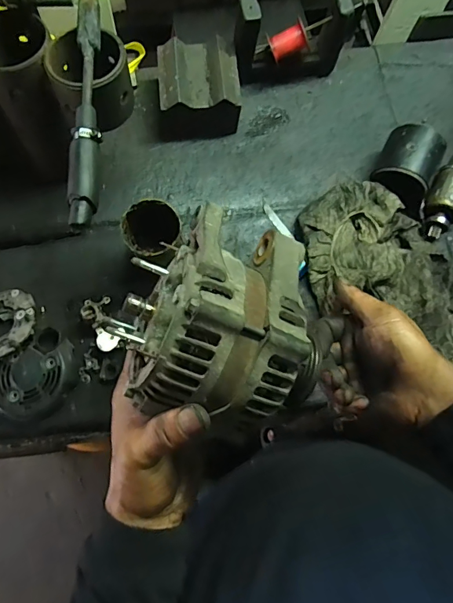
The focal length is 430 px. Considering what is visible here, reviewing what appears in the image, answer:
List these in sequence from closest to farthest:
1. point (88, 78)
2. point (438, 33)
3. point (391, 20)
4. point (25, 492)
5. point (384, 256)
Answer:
point (88, 78), point (384, 256), point (438, 33), point (391, 20), point (25, 492)

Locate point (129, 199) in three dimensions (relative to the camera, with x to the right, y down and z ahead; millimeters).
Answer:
(-150, -159, 641)

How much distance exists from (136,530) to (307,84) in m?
0.693

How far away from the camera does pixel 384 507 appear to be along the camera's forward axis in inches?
12.88

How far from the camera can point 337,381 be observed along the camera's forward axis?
0.384 m

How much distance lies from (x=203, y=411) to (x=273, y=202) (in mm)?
456

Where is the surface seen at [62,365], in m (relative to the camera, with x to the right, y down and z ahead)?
(-0.217, 0.083, 0.563)

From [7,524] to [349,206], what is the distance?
1.352m

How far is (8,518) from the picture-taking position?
4.346 ft

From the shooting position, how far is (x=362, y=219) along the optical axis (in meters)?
0.638

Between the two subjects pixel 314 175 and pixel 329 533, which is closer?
pixel 329 533

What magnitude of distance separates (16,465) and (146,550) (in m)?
1.269

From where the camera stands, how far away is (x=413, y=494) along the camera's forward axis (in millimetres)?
351

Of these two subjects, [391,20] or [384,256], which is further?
[391,20]

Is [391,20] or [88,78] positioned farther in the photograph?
[391,20]

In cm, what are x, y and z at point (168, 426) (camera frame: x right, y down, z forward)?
(-3.6, 7.6, 27.2)

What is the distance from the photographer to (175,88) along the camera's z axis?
59.6cm

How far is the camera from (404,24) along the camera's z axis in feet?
2.764

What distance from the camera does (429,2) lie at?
80.3 centimetres

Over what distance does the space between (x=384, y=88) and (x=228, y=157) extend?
0.297 meters

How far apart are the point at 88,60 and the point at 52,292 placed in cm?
32.5

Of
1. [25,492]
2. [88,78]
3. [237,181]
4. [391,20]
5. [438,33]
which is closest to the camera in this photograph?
[88,78]

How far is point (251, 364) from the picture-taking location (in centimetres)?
26.7
